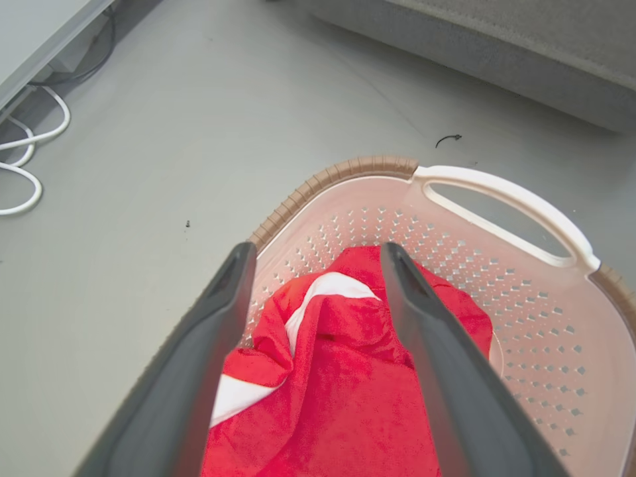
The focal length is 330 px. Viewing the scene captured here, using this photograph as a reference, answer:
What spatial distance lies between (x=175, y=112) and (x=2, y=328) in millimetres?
333

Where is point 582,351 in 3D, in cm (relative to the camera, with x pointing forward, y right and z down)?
(18.5, 15.9, 6.8)

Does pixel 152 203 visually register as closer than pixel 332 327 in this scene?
No

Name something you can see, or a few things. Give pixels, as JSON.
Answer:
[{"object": "loose white cable", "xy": [5, 165]}]

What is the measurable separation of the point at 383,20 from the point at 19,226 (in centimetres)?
51.6

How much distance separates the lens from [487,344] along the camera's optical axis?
26.2 centimetres

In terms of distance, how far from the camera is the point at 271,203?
38.2 cm

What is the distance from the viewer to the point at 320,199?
0.756 feet

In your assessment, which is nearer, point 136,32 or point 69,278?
point 69,278

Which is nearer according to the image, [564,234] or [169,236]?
[564,234]

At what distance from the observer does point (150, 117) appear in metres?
0.444

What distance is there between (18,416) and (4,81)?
407 millimetres

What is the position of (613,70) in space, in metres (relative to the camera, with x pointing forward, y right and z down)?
(0.238, 0.238, -0.136)

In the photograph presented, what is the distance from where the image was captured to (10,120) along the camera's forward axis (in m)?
0.464

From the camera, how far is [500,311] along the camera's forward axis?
0.843ft

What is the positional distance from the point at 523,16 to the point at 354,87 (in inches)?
8.29

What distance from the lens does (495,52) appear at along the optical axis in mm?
297

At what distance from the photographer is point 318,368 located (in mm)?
248
